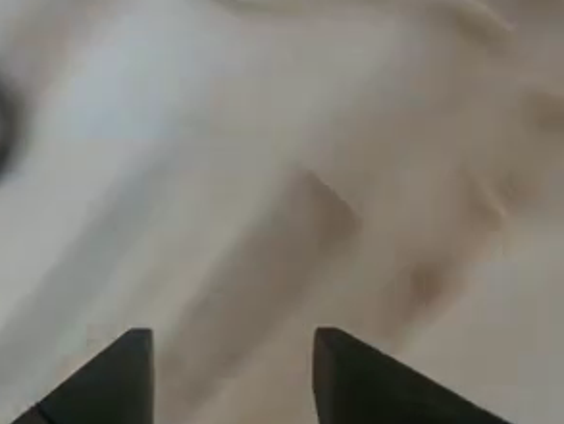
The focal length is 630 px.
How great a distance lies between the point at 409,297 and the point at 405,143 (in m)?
0.063

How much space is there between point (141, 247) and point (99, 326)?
1.51 inches

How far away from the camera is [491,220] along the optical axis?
26.9cm

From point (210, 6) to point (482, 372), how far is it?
0.187 m

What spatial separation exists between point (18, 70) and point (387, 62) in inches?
5.75

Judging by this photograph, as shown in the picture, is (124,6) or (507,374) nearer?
(124,6)

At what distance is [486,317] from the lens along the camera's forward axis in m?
0.273

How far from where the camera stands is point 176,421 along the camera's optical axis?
26.0cm

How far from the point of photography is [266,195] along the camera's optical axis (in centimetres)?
25.6

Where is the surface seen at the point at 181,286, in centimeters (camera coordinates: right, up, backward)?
(-4.2, -3.1, -25.5)

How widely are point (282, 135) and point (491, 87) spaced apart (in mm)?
84

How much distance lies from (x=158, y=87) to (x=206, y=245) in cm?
6.6

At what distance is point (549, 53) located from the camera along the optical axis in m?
0.265

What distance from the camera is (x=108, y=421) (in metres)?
0.068

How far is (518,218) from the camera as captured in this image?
0.887 feet

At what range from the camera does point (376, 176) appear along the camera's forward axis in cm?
26.1

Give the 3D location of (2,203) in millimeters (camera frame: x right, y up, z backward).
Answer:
(-114, 4, -241)

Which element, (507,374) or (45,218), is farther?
(507,374)

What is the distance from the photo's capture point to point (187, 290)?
25.5 centimetres

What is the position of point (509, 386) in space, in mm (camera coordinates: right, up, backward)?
(94, -74, -277)

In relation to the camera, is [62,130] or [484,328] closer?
[62,130]
